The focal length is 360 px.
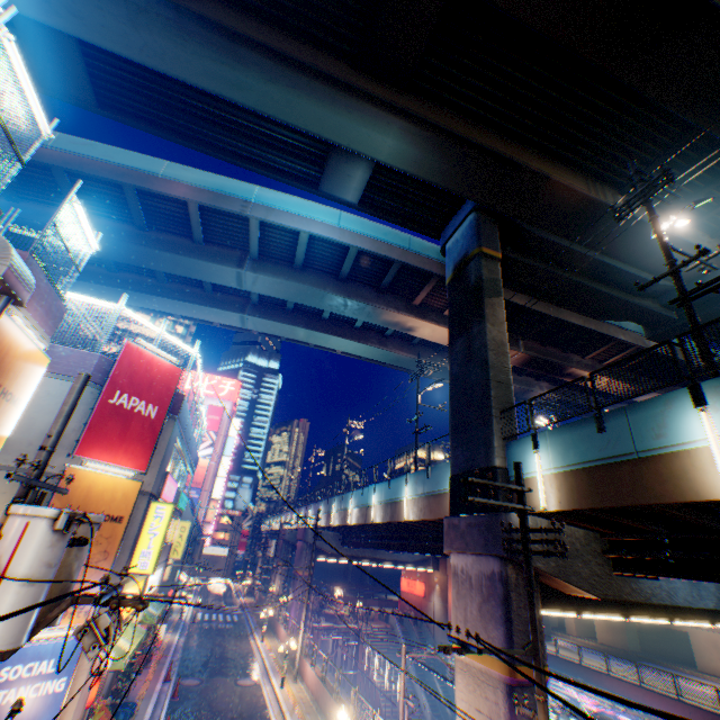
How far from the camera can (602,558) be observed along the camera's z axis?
1254cm

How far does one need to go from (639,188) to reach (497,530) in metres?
12.3

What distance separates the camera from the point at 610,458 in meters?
9.97

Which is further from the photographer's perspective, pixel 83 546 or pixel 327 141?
pixel 327 141

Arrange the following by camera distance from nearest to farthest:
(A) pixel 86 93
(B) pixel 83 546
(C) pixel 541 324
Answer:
1. (B) pixel 83 546
2. (A) pixel 86 93
3. (C) pixel 541 324

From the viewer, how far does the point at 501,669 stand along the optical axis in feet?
35.4

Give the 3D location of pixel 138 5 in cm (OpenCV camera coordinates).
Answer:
(-803, -1289, 1307)

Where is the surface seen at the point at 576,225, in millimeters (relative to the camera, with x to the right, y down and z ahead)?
(11730, -7282, 19500)

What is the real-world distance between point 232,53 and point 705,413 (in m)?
19.3

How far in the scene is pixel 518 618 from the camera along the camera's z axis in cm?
1122

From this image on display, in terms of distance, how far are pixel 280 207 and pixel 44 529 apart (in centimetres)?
2103

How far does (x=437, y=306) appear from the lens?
27719 millimetres

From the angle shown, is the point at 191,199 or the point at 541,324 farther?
the point at 541,324

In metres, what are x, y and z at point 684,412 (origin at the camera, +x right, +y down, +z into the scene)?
(7.68, 1.24, 8.52)

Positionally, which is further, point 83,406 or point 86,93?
point 86,93

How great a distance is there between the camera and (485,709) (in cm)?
1105

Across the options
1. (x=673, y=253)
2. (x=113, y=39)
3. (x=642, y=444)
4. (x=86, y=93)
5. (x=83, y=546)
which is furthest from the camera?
(x=673, y=253)

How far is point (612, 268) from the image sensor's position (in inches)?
841

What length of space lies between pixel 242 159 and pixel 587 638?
225 feet

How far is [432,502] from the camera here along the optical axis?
1795 centimetres

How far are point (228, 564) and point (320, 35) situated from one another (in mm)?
86318

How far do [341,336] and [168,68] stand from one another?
1945 centimetres

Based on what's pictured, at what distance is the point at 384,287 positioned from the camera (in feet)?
84.7
